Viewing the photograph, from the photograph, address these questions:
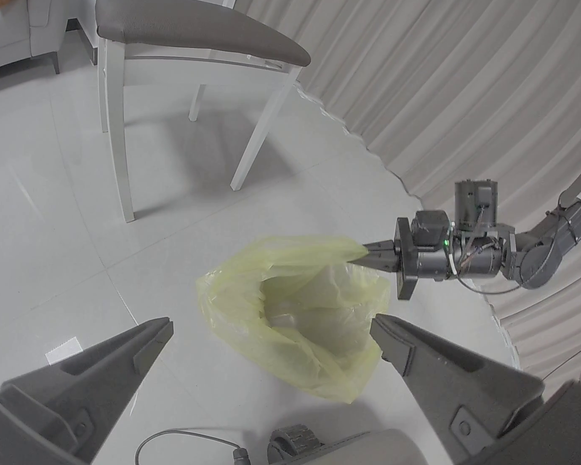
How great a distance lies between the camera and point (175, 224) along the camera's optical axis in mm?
521

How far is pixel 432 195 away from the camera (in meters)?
1.264

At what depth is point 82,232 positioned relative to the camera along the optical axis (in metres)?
0.380

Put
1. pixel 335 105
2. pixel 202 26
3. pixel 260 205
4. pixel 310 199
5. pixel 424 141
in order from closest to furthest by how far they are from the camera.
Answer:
pixel 202 26 < pixel 260 205 < pixel 310 199 < pixel 424 141 < pixel 335 105

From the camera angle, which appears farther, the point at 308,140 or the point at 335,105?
the point at 335,105

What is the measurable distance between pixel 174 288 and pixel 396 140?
1.421 metres

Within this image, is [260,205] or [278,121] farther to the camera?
[278,121]

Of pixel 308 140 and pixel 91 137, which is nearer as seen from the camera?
pixel 91 137

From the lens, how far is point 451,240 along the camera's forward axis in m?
0.257

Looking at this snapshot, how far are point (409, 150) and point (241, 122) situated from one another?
992 mm

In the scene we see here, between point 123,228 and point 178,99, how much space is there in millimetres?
656

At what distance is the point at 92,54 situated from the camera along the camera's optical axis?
0.578m

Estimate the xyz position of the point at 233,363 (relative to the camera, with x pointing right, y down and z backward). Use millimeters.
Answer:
(-119, 294, -439)

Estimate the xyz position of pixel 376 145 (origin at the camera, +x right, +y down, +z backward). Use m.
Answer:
(0.569, -0.549, -1.307)

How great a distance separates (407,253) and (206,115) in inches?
34.91

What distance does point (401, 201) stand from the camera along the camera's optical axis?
4.044 ft

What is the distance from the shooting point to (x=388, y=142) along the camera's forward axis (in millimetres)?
1279

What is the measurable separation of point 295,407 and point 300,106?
1465mm

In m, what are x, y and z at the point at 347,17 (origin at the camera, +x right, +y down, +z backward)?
(0.401, -1.305, -0.956)

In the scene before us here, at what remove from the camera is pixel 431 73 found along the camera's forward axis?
89.6 centimetres

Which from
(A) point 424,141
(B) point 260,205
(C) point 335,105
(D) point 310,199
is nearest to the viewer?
(B) point 260,205

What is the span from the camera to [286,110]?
3.739 feet

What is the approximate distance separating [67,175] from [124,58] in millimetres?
464
